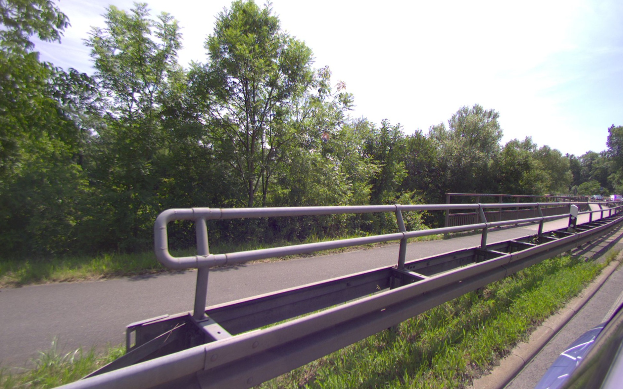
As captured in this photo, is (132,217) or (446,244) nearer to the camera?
(132,217)

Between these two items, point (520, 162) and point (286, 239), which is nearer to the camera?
point (286, 239)

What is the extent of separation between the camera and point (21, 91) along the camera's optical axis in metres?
5.16

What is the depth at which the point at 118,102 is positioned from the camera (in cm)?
759

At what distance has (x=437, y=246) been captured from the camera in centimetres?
752

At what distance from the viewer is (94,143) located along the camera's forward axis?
5725mm

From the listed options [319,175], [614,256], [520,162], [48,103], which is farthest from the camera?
[520,162]

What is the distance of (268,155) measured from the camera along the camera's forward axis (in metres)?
9.38

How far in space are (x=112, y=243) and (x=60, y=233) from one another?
874 millimetres

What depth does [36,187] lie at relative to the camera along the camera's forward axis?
6.28 m

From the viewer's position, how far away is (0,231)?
5924 millimetres

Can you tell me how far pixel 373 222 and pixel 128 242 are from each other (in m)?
8.29

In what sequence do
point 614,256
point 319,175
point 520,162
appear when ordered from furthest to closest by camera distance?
point 520,162, point 319,175, point 614,256

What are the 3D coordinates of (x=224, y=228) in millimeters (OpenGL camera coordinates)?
(-2252, -838, -8496)

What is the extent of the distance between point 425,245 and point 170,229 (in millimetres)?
5658

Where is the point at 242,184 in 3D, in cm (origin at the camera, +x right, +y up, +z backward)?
(-174, 25, -829)

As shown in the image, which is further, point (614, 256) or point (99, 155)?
point (614, 256)

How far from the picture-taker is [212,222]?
7.98m

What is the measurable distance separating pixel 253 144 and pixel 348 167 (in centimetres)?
332

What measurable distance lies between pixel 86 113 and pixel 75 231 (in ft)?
8.42

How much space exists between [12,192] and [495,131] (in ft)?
134

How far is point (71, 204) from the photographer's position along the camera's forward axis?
6453mm

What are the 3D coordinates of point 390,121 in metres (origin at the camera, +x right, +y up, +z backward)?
(3.18, 2.81, -13.24)
